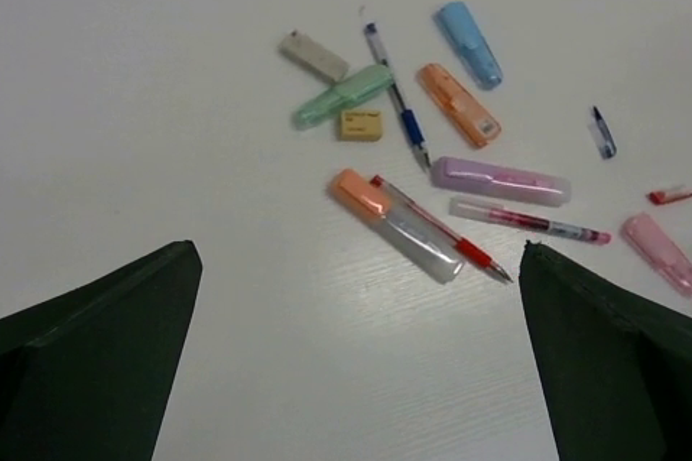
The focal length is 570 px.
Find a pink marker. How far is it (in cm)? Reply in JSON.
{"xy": [471, 208], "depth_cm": 45.6}
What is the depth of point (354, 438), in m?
0.388
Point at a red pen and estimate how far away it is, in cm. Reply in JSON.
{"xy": [465, 247], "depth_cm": 44.3}
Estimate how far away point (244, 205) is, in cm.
41.6
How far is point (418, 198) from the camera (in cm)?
45.1
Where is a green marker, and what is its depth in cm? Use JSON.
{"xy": [366, 84], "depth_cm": 45.1}
